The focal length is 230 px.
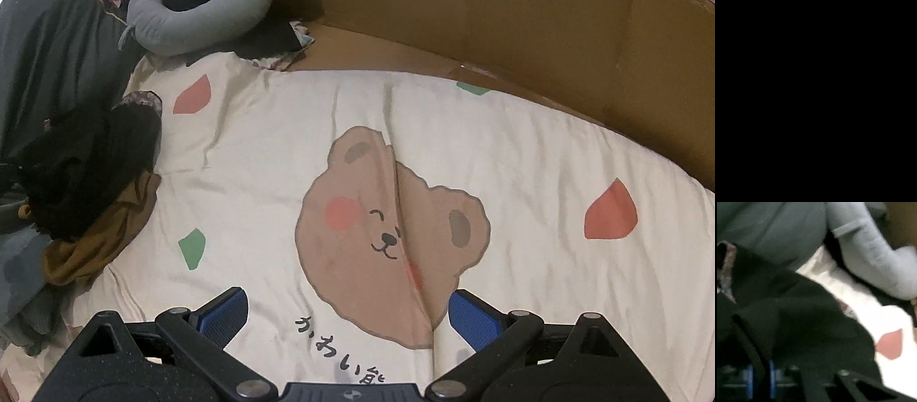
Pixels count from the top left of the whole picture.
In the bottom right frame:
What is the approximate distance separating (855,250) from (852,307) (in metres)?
0.104

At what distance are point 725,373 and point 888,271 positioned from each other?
1.243 ft

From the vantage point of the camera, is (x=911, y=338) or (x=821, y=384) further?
(x=911, y=338)

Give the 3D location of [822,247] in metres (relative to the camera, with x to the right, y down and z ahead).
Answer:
(0.013, -0.103, 0.426)

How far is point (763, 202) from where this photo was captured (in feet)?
0.924

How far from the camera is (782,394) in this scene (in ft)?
0.303

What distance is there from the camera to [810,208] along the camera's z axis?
1.136 feet

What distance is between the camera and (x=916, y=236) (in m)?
0.549

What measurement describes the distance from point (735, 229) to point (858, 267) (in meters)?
0.243

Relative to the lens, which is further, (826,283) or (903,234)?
(903,234)

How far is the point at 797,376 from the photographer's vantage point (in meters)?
0.097

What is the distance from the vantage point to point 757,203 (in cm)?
27.6

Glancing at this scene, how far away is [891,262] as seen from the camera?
41.1 cm

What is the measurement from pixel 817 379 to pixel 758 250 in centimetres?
25.4

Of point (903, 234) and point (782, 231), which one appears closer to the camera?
point (782, 231)

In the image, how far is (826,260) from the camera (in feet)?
1.429

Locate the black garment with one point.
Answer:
(792, 320)

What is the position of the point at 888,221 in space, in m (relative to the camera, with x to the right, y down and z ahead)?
(0.204, -0.212, 0.575)
